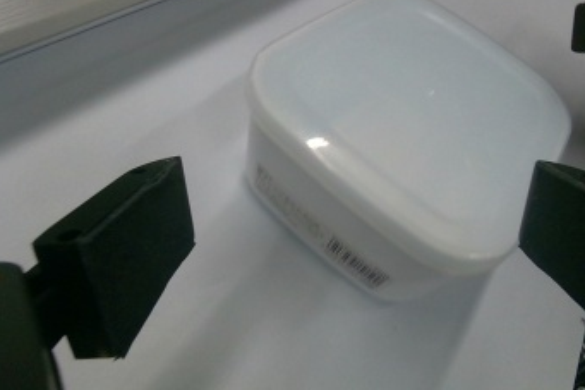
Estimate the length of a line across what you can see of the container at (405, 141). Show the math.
Actual span ≈ 13.1 cm
Opposite edges: (316, 252), (472, 28)
Span in the image = √((472 - 316)² + (252 - 28)²) = 273 px
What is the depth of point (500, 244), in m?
0.118
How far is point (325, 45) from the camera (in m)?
0.146
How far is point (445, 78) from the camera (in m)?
0.158
